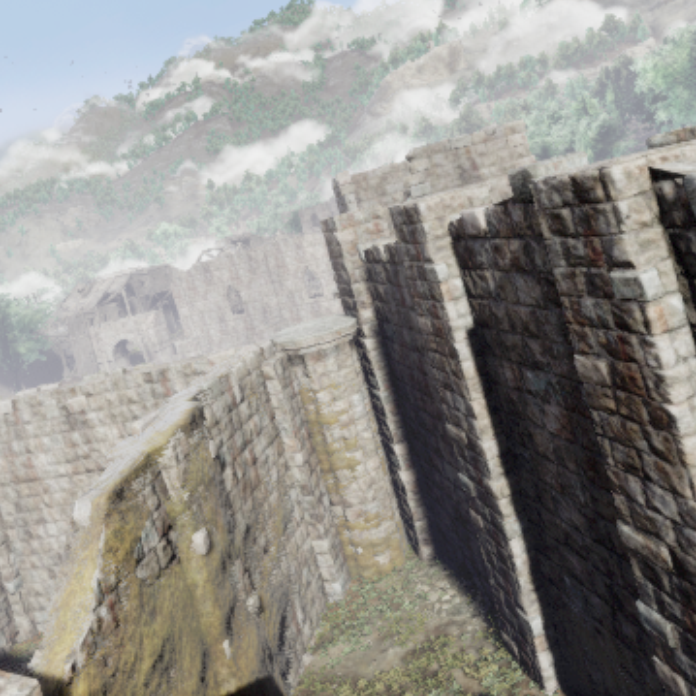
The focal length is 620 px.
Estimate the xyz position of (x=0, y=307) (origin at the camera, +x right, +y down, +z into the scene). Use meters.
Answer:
(-42.22, -5.02, 71.95)

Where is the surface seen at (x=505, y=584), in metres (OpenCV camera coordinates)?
(2.63, 3.96, 11.69)

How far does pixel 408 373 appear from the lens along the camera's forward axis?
14.2 m

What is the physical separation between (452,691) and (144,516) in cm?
659

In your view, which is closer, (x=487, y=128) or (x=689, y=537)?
(x=689, y=537)

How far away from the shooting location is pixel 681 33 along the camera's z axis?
5115cm

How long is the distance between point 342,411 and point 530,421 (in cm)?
628

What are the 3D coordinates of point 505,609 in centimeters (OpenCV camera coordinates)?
(270, 451, 1208)

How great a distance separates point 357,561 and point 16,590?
10022 mm

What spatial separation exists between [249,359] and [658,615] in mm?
8726

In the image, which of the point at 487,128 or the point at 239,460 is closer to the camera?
the point at 239,460

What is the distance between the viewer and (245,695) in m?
10.8

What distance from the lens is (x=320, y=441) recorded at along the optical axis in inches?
618

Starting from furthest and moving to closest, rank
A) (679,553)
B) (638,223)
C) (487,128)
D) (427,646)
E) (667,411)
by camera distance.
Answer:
(487,128)
(427,646)
(679,553)
(667,411)
(638,223)

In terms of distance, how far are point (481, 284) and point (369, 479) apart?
755 cm

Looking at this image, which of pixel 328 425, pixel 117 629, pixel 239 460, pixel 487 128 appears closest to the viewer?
pixel 117 629

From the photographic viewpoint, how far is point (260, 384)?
14.3 metres

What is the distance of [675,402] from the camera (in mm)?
6286

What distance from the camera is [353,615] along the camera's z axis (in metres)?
15.1

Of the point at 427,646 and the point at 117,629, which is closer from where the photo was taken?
the point at 117,629

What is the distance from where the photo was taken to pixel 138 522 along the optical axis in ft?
30.1

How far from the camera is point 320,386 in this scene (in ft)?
49.9

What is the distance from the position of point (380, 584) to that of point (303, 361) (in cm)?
559
